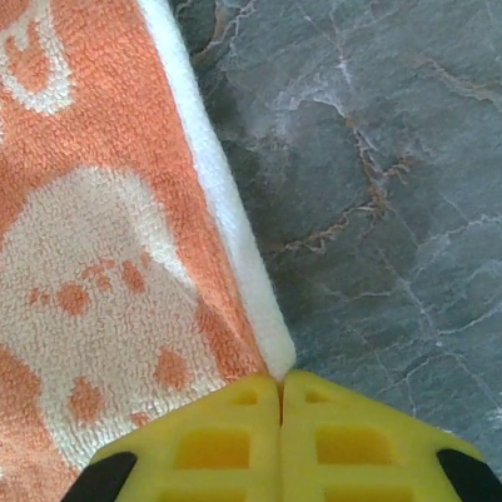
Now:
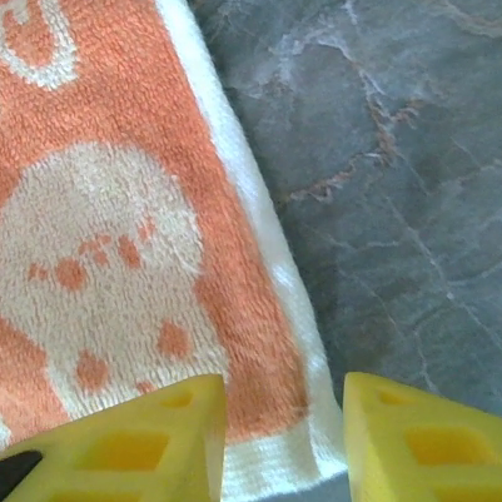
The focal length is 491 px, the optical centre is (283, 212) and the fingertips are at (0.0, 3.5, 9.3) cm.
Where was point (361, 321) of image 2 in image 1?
[353, 367]
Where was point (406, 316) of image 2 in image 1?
[396, 363]
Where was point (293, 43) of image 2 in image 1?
[289, 99]
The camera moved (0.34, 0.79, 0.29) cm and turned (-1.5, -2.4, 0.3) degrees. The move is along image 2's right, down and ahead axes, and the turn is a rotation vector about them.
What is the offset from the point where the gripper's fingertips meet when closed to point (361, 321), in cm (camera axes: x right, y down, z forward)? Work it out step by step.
In image 1: (353, 367)
Lens distortion: small
Corrected for the turn = (353, 367) rotated by (1.5, 2.4, -0.3) degrees = (374, 354)
Disparity in y = 354 - 321 = 33 px
Pixels from centre = 354 - 212 = 142 px
Depth = (focal length * move down - pixels from centre * move ahead) / disparity = (491 * 0.79 - 142 * 0.29) / 33 = (387.89 - 41.18) / 33 = 346.71 / 33 = 10.5 cm
Right of the camera = (x - centre x) * depth / focal length = (361 - 283) * 10.5 / 491 = 1.7 cm
Down from the camera = (y - centre y) * depth / focal length = (321 - 212) * 10.5 / 491 = 2.3 cm
Offset = (right, down, depth) - fingertips = (1.7, 2.3, 10.5) - (0.0, 3.5, 9.3) = (1.7, -1.2, 1.2) cm
Is that point where the fingertips would close? no
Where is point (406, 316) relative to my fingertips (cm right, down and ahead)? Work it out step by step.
In image 1: (396, 363)
Lens distortion: small
Corrected for the turn = (396, 363) rotated by (1.5, 2.4, -0.3) degrees = (418, 350)
Disparity in y = 350 - 316 = 34 px
Pixels from centre = 350 - 212 = 138 px
Depth = (focal length * move down - pixels from centre * move ahead) / disparity = (491 * 0.79 - 138 * 0.29) / 34 = (387.89 - 40.02) / 34 = 347.87 / 34 = 10.2 cm
Right of the camera = (x - centre x) * depth / focal length = (406 - 283) * 10.2 / 491 = 2.6 cm
Down from the camera = (y - centre y) * depth / focal length = (316 - 212) * 10.2 / 491 = 2.2 cm
Offset = (right, down, depth) - fingertips = (2.6, 2.2, 10.2) - (0.0, 3.5, 9.3) = (2.6, -1.3, 0.9) cm
Is that point where the fingertips would close? maybe
